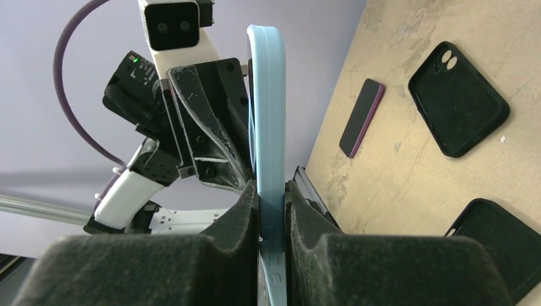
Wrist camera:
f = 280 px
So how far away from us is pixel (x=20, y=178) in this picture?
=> Its depth is about 72.2 centimetres.
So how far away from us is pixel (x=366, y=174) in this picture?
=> Its depth is about 46.6 centimetres.
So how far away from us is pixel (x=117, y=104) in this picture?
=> Its depth is about 29.4 centimetres.
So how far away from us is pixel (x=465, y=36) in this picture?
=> Its depth is about 33.0 centimetres.
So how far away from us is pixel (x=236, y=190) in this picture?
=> Its depth is about 21.4 centimetres.
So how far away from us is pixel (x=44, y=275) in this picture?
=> Its depth is about 3.2 centimetres.
